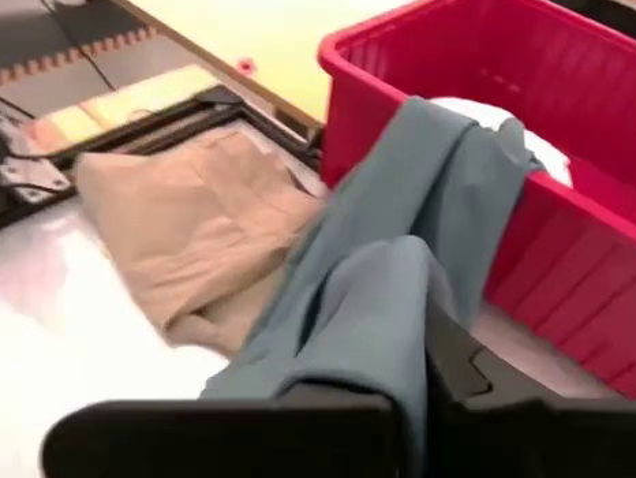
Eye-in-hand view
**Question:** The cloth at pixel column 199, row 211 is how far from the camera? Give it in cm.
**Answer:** 54.6 centimetres.

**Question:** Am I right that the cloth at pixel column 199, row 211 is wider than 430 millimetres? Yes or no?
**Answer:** No.

